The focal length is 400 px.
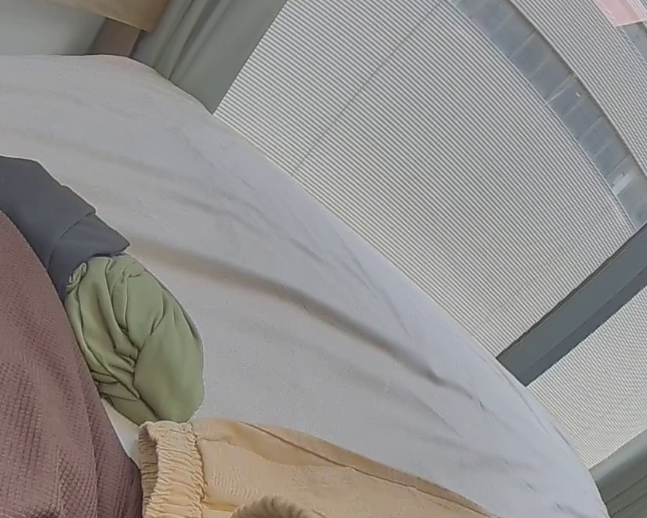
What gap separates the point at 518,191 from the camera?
1250 mm

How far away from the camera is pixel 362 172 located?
1242mm

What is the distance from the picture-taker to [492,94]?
3.818ft

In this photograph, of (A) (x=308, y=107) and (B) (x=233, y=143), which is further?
(A) (x=308, y=107)

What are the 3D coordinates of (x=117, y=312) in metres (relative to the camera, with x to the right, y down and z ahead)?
(-0.132, 0.029, 0.237)

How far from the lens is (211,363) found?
1.044ft

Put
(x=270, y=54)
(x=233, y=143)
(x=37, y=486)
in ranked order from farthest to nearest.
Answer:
(x=270, y=54) → (x=233, y=143) → (x=37, y=486)

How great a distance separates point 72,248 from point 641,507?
7.463ft

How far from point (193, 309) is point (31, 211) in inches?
6.59

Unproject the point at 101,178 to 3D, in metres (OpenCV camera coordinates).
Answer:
(-0.245, -0.100, 0.423)

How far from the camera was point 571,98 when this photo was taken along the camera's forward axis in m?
1.12

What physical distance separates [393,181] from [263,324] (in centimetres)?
92.7

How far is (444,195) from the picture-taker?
1.26 meters

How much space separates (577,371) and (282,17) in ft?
5.06

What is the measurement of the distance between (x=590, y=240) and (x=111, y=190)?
146.5cm

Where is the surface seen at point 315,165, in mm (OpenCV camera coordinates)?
(-23, -283, 1236)

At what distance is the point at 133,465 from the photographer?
0.19 m

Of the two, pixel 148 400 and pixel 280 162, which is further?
pixel 280 162

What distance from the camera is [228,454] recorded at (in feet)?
0.73

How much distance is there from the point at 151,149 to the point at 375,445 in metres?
0.52

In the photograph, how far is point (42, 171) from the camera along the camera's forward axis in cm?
27.2

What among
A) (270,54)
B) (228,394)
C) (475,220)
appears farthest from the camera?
(475,220)

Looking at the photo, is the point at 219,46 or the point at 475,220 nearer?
the point at 219,46
